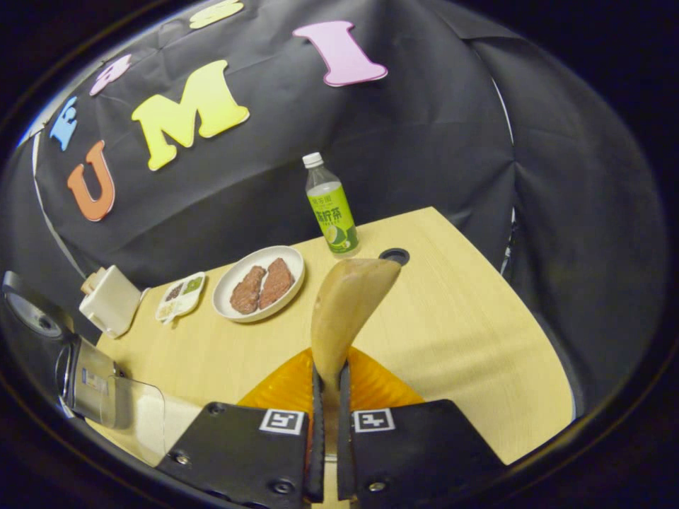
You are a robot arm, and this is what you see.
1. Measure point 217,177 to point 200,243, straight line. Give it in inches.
9.7
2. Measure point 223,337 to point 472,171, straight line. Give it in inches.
31.3
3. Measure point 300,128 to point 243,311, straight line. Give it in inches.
19.3
